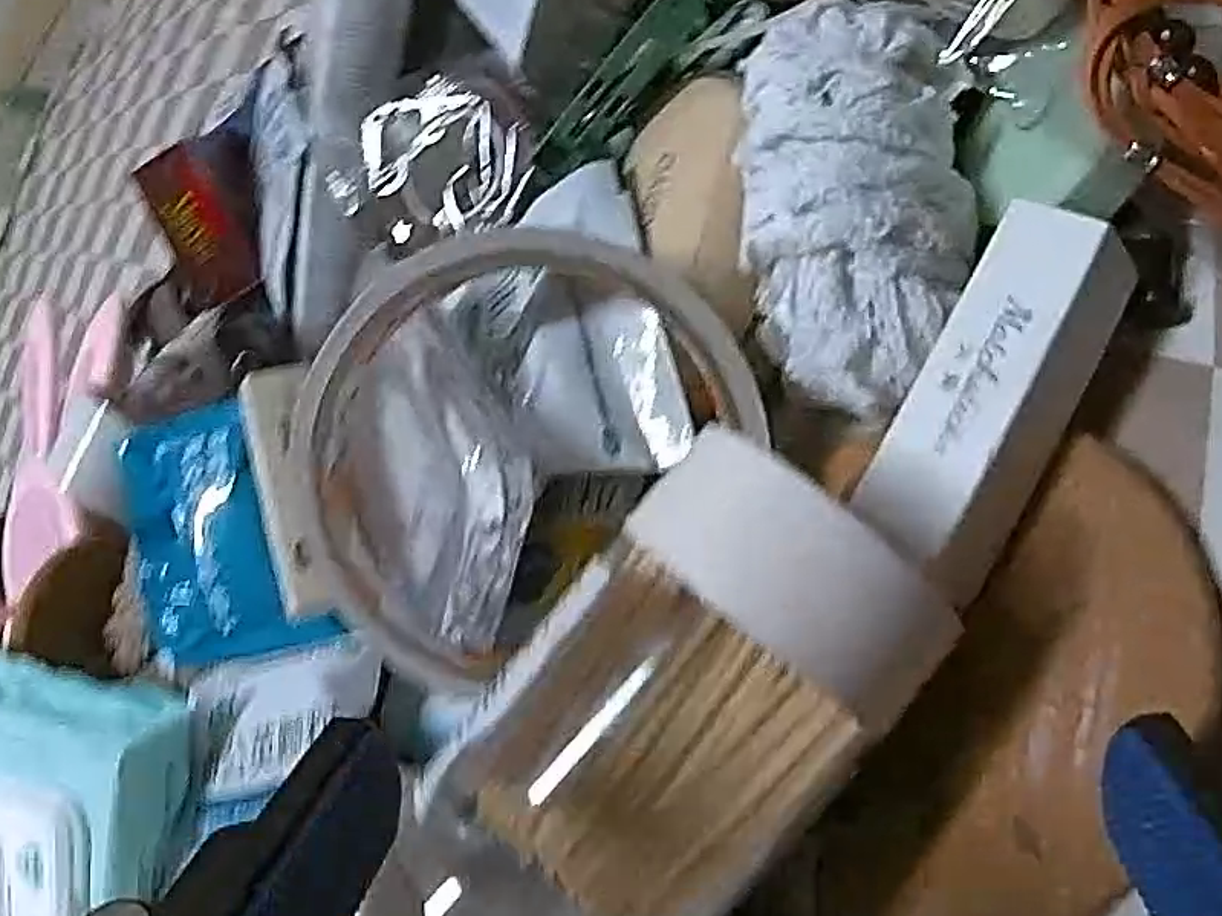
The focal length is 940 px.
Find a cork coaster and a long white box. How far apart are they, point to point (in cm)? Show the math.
Cork coaster: at (1059, 705), depth ≈ 13.7 cm
Long white box: at (1013, 370), depth ≈ 13.5 cm
Offset across the image ≈ 5.2 cm
Depth offset = 13.7 − 13.5 = 0.2 cm
Straight-line distance = √(offset across the image² + depth offset²) = √(5.2² + 0.2²) = 5.2 cm
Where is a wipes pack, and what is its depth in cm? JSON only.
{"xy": [48, 797], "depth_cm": 16.6}
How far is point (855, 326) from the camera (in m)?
0.15
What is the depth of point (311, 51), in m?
0.21
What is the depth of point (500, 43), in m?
0.20
